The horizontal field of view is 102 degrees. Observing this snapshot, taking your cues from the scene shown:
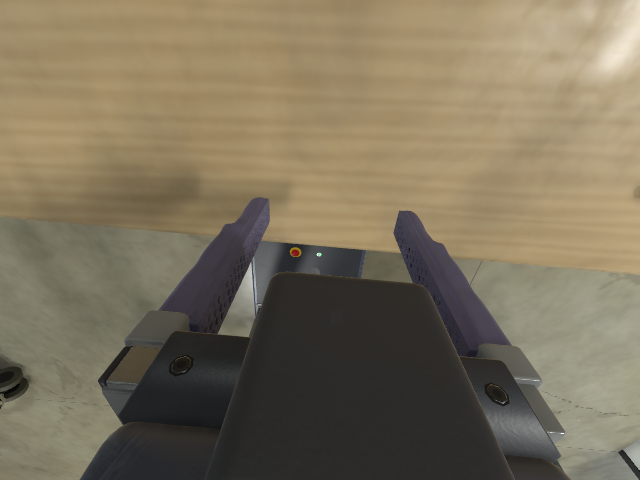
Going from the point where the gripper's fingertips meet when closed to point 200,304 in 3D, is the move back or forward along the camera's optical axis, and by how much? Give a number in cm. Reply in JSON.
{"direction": "back", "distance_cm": 8.3}

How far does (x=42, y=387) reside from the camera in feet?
7.35

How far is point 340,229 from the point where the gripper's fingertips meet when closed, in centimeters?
11.9

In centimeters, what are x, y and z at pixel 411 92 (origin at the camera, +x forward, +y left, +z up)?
(21.6, -7.6, 12.2)

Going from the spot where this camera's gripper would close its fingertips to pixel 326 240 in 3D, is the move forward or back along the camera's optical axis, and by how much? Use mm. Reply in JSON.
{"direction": "forward", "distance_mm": 126}

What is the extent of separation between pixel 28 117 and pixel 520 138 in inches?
17.57

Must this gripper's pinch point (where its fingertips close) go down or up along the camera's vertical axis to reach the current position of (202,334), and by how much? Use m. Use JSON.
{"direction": "down", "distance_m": 0.038}

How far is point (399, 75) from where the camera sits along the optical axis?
211 mm

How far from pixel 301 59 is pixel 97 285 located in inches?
77.42

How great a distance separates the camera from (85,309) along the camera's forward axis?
5.588 feet

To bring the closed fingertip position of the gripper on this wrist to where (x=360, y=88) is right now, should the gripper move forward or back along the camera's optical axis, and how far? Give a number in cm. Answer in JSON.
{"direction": "forward", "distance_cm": 4.9}

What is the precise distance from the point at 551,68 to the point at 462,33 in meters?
0.08

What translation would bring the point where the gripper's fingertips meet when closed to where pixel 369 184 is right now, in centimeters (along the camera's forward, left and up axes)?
(9.0, -4.1, 4.0)

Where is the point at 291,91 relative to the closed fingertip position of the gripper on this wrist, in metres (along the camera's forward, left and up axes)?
(0.052, 0.032, 0.110)

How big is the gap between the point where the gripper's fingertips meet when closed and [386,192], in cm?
11.5

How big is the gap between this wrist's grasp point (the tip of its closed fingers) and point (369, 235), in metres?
0.13

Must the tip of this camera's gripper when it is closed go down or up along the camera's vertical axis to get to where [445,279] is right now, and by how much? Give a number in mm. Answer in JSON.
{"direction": "down", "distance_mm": 31}

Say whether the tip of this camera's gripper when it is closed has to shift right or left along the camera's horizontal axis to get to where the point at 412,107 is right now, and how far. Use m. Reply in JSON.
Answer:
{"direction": "right", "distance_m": 0.070}

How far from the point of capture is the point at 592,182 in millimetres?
247

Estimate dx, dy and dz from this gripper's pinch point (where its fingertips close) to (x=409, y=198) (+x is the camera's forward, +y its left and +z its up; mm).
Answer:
(96, -82, 27)
